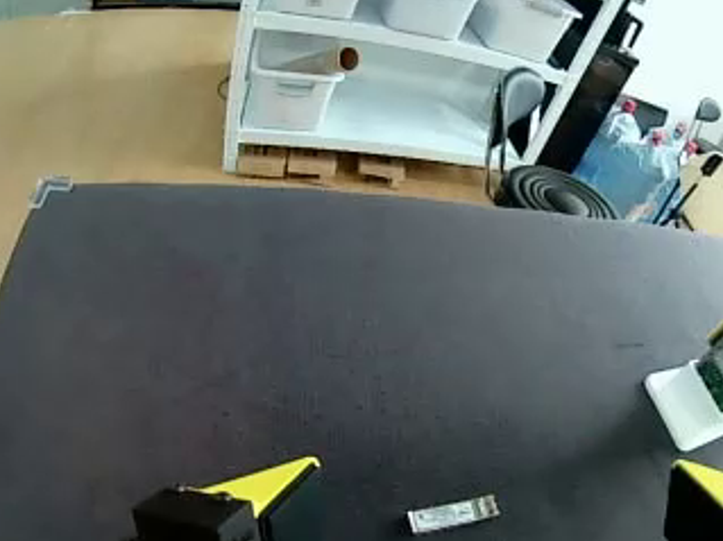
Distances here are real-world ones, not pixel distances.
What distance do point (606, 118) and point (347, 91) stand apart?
1.161 metres

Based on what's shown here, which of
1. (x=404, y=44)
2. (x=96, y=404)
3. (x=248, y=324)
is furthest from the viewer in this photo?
(x=404, y=44)

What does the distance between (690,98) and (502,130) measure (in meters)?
2.211

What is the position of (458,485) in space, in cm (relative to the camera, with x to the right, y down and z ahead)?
(5.5, 13.3, 26.9)

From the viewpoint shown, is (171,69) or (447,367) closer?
(447,367)

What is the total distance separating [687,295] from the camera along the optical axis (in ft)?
1.516

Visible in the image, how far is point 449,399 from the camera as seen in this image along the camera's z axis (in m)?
0.314

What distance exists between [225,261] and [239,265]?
12 millimetres

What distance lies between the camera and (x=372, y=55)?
6.157ft

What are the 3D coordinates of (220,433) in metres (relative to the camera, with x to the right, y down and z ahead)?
(-0.087, 0.093, 0.263)

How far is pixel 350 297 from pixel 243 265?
8.5cm

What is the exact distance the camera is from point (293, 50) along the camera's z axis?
1435 millimetres

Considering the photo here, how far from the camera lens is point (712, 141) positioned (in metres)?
2.394

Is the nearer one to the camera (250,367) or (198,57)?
(250,367)

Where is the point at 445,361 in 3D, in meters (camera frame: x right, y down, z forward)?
(0.059, 0.065, 0.336)

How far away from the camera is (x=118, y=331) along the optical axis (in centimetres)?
29.1

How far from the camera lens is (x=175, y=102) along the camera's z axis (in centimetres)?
183.1

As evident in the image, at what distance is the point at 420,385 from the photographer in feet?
1.042

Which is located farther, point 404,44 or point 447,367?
point 404,44

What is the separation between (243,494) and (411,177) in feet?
5.991

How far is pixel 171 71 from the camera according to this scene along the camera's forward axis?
200.9 cm

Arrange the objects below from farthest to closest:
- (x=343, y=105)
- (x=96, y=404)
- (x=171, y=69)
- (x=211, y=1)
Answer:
(x=211, y=1) → (x=171, y=69) → (x=343, y=105) → (x=96, y=404)

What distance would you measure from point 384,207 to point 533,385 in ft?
0.688
